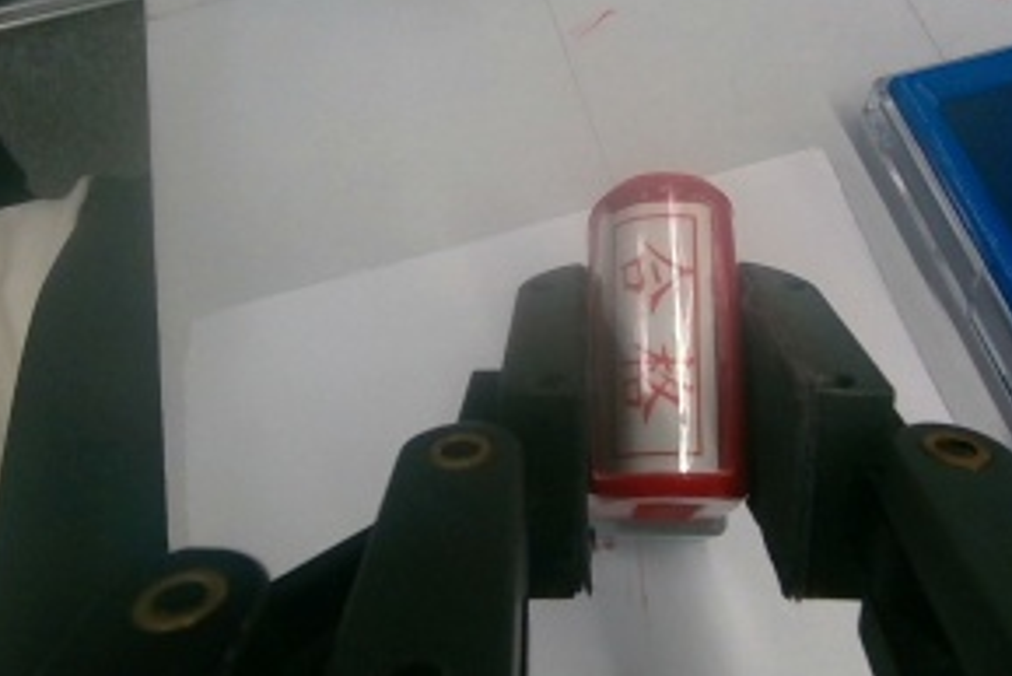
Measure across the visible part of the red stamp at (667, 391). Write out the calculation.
True span ≈ 4.4 cm
Edge pixels: (663, 173), (670, 519)
Apparent span = sqrt((670 - 663)^2 + (519 - 173)^2) = 346 px
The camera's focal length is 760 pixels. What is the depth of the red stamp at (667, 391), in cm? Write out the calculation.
Depth = focal length * true span / apparent span = 760 * 4.4 / 346 = 9.7 cm
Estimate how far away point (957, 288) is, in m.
0.161
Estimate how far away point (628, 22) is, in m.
0.201
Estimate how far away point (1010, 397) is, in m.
0.152
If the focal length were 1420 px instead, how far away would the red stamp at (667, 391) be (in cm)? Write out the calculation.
Depth = focal length * true span / apparent span = 1420 * 4.4 / 346 = 18.1 cm
